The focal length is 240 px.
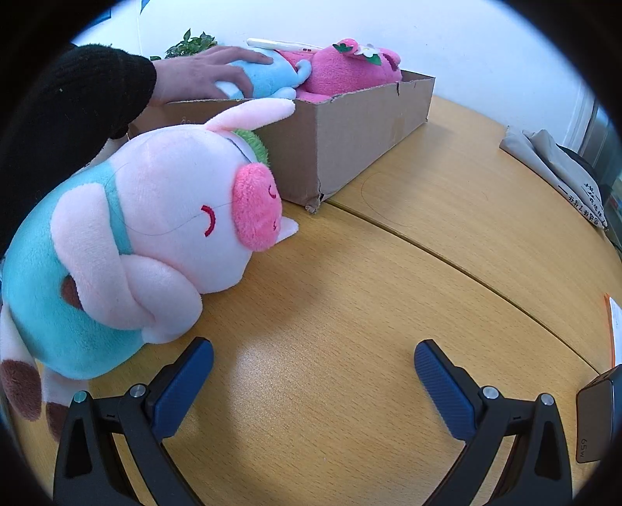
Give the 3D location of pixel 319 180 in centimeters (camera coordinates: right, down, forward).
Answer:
(0.5, -5.9, 15.1)

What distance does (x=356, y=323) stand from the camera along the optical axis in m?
0.122

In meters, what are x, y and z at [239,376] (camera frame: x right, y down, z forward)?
(-0.035, 0.052, 0.105)

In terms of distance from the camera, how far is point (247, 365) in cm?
10.8

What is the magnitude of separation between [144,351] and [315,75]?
0.333m

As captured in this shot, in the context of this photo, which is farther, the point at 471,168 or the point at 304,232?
the point at 471,168

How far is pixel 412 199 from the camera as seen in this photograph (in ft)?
0.606

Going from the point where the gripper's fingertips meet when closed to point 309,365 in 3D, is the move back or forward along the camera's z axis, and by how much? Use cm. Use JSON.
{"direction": "back", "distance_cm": 2.0}

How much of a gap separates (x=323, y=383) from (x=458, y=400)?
0.062 meters

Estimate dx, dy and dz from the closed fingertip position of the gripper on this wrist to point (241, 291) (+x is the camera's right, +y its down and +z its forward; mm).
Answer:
(-42, -24, 4)

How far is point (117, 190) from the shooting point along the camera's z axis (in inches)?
2.45

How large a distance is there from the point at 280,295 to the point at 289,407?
6.0cm

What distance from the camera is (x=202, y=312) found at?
0.125 m

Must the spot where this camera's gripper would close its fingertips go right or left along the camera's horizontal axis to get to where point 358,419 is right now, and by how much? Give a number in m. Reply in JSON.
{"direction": "right", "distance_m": 0.020}

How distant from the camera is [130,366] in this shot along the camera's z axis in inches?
4.01

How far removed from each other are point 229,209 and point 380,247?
3.94 inches

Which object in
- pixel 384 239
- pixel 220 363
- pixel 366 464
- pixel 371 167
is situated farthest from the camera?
pixel 371 167

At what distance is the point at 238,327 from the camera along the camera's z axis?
12.0cm

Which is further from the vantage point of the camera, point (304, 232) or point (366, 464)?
point (304, 232)

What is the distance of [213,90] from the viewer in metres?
0.174

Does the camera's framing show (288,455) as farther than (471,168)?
No

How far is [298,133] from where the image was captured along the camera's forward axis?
128 millimetres

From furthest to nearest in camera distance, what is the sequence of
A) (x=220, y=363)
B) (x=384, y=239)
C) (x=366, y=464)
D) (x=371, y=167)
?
(x=371, y=167), (x=384, y=239), (x=220, y=363), (x=366, y=464)

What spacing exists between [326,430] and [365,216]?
0.141 meters

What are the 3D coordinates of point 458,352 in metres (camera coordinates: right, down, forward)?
(0.080, 0.045, 0.109)

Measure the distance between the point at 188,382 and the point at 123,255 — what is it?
55 mm

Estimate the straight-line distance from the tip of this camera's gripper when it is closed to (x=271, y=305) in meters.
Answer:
0.029
